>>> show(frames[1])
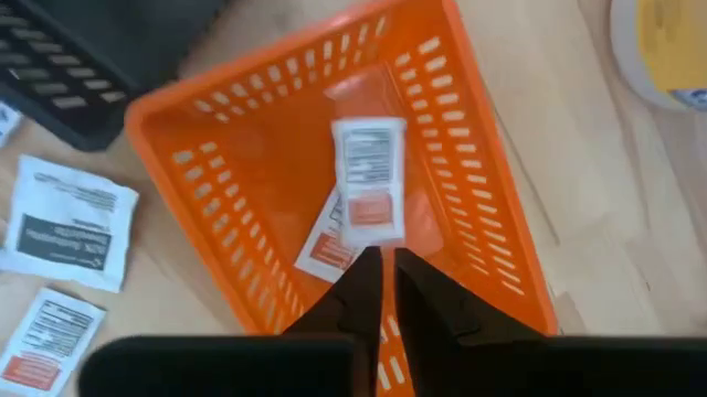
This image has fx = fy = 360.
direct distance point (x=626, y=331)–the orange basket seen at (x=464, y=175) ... 178 mm
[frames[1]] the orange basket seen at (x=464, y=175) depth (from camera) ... 150 mm
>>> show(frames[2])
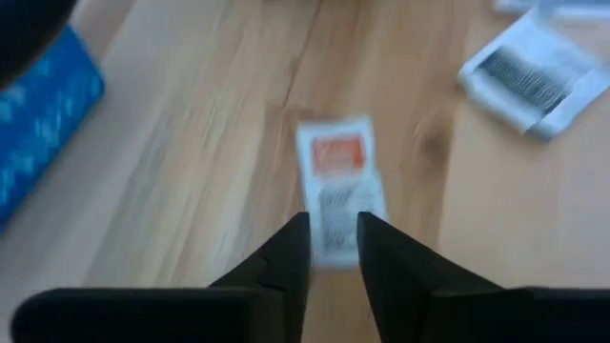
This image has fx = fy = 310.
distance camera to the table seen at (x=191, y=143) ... 137 mm
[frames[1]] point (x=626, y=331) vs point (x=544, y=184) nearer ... Point (x=544, y=184)
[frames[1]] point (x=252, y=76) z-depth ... 117 mm
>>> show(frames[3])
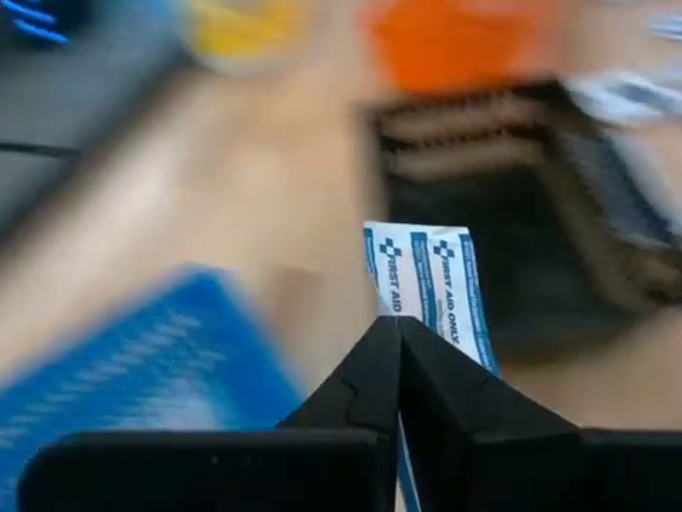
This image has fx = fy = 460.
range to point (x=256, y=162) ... 340 mm
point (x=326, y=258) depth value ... 265 mm
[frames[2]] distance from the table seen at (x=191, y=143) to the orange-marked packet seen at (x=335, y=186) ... 67 mm
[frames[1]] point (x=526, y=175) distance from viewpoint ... 195 mm
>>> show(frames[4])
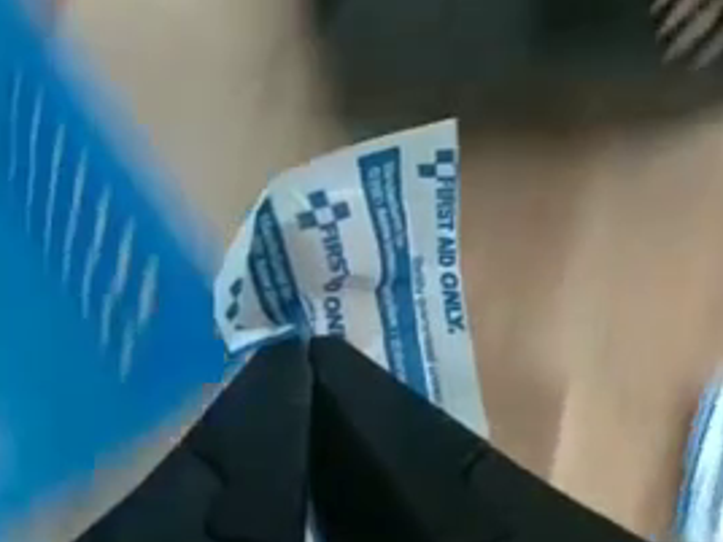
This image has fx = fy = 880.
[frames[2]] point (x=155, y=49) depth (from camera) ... 155 mm
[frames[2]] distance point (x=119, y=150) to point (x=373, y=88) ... 118 mm
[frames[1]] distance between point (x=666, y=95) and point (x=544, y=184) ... 65 mm
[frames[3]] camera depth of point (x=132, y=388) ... 192 mm
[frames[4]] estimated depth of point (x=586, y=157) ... 211 mm
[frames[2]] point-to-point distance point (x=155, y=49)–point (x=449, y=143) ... 148 mm
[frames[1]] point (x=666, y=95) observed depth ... 160 mm
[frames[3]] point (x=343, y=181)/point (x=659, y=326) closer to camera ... Point (x=659, y=326)
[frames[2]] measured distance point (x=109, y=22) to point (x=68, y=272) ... 127 mm
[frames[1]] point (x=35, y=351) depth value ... 178 mm
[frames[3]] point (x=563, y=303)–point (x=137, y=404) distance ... 196 mm
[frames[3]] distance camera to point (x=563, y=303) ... 214 mm
